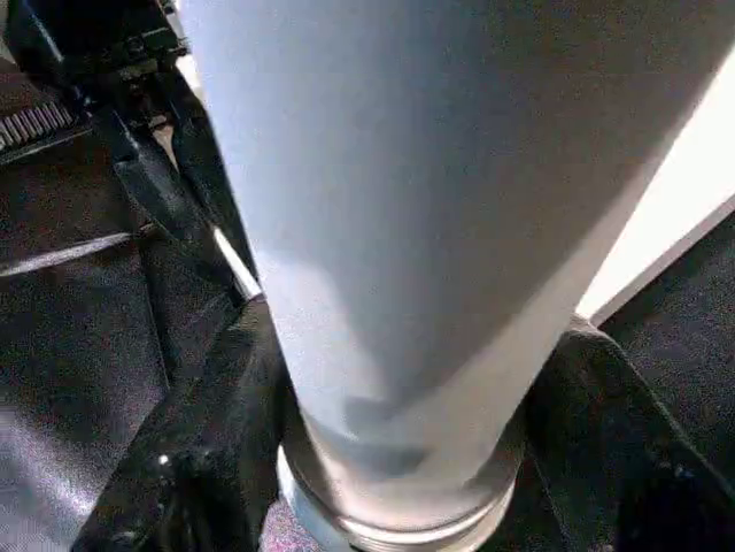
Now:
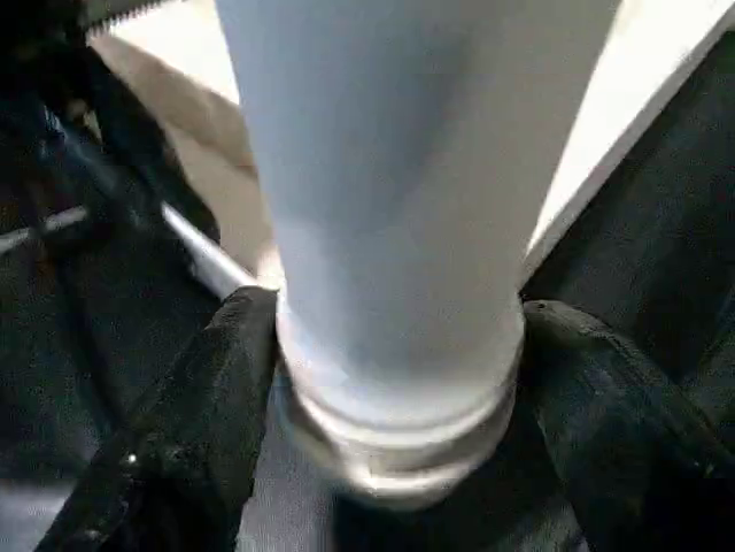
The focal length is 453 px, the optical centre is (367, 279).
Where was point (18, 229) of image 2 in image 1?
[102, 235]
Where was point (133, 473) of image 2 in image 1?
on the gripper
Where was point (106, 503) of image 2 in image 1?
on the gripper
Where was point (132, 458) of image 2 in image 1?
on the gripper
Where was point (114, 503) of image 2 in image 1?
on the gripper
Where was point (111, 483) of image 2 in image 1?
on the gripper
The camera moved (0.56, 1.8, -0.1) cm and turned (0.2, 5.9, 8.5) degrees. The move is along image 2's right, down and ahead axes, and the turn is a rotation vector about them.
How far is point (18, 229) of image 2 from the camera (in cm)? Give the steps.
Same point in image 1: (102, 235)
Lens distortion: small
Without the rotation = (102, 235) rotated by (-0.2, -5.9, -8.5) degrees = (31, 280)
Parallax in y = 280 - 229 = 51 px
Pixels from centre = 280 - 279 = 1 px
Depth = (focal length · move down - pixels from centre · move ahead) / parallax = (453 · 1.8 - 1 · (-0.1)) / 51 = (815.4 - (-0.1)) / 51 = 815.5 / 51 = 16.0 cm
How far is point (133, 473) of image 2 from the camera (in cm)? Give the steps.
Same point in image 1: it moves with the camera, so can't triangulate
Estimated depth ≈ 5.3 cm
